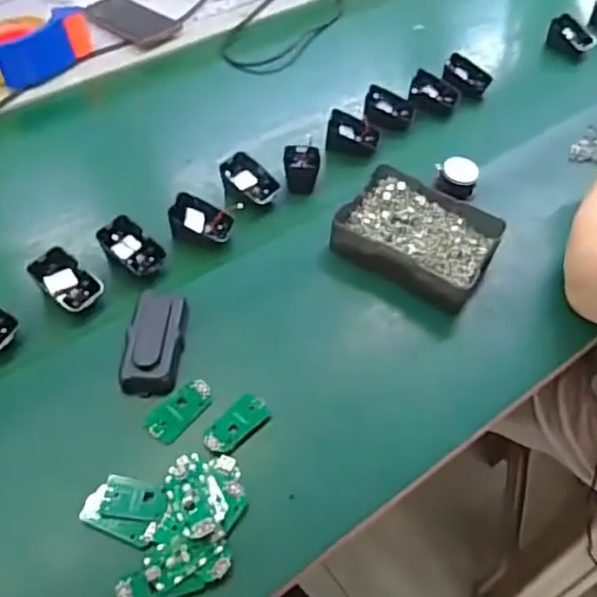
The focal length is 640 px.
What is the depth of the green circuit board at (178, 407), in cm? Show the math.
Edges: (206, 382), (152, 436)
Physical size ≈ 6.8 cm
Size in pixels = √((206 − 152)² + (436 − 382)²) = 76 px
Depth = focal length × physical size ÷ size in pixels = 640 × 6.8 ÷ 76 = 57.3 cm
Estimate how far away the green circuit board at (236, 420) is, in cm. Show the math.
Edges: (208, 450), (263, 400)
Physical size ≈ 6.5 cm
Size in pixels = √((263 − 208)² + (450 − 400)²) = 74 px
Depth = focal length × physical size ÷ size in pixels = 640 × 6.5 ÷ 74 = 56.2 cm
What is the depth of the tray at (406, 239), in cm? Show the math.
Edges: (340, 207), (482, 279)
Physical size ≈ 17.1 cm
Size in pixels = √((482 − 340)² + (279 − 207)²) = 159 px
Depth = focal length × physical size ÷ size in pixels = 640 × 17.1 ÷ 159 = 68.8 cm
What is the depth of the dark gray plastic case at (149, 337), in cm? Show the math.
Edges: (164, 295), (143, 396)
Physical size ≈ 9.7 cm
Size in pixels = √((164 − 143)² + (396 − 295)²) = 103 px
Depth = focal length × physical size ÷ size in pixels = 640 × 9.7 ÷ 103 = 60.3 cm
